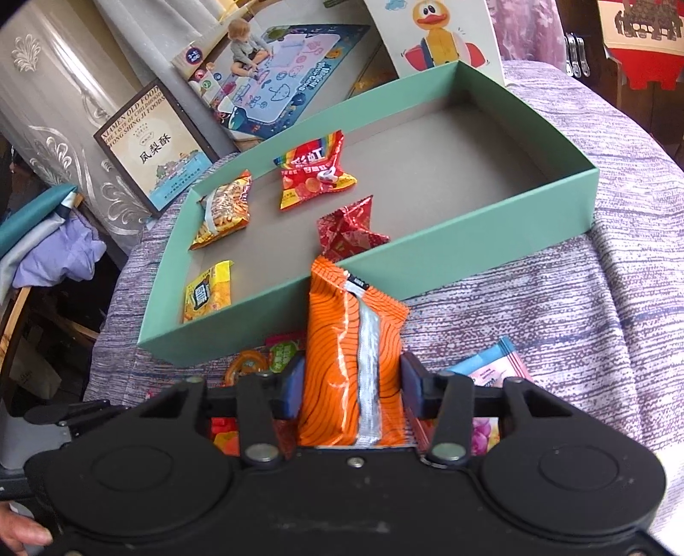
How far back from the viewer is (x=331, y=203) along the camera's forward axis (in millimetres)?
305

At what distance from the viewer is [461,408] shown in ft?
0.234

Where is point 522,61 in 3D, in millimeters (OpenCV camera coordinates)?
(276, -361, 373)

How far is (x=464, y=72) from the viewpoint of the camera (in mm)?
281

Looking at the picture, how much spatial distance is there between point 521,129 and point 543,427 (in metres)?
0.255

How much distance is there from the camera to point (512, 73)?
0.342 meters

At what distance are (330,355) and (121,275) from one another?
508 millimetres

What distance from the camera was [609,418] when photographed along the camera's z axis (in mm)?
116

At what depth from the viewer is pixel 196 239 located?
1.121 ft

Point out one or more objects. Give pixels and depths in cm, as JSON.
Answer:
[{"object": "drawing-mat box", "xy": [273, 81], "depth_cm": 40.5}, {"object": "duck box", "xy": [435, 34], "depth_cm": 28.2}, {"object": "orange striped bag", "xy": [351, 337], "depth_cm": 12.2}, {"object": "green box", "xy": [491, 252], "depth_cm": 18.7}]

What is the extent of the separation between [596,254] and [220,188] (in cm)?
39.2

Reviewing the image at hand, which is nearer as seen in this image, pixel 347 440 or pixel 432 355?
pixel 347 440

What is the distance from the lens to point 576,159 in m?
0.160

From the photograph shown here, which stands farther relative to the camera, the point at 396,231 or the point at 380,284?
the point at 396,231

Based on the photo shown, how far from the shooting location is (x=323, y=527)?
0.124 feet

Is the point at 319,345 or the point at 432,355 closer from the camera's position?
the point at 319,345

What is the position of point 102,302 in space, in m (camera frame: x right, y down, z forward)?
(-0.916, 0.074, 0.892)

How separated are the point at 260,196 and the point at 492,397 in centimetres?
35.9
